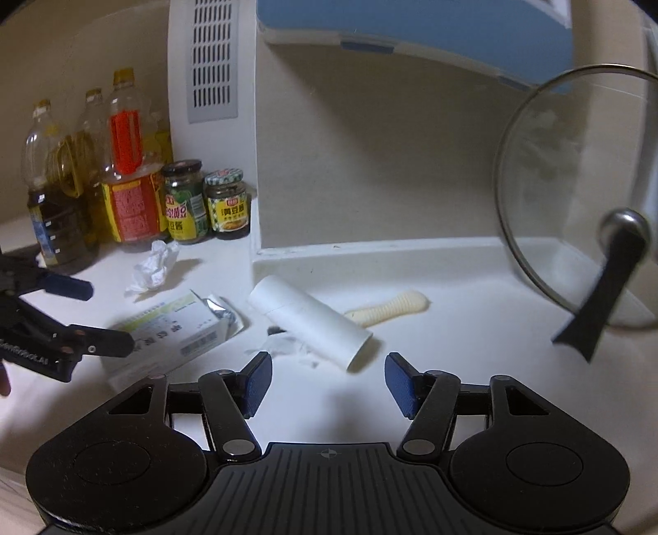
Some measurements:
Give me the range from the camera to pixel (408, 32). Use centimeters.
Answer: Approx. 15.6 centimetres.
Tell me if pixel (174, 164) is farther away than pixel (429, 244).
Answer: Yes.
How far away does pixel (96, 138) sit from the point where this was shot, in centimeters?
Answer: Approx. 36.8 centimetres.
In terms of depth, which comes first from the camera: pixel (287, 46) or pixel (241, 243)?
Answer: Pixel (287, 46).
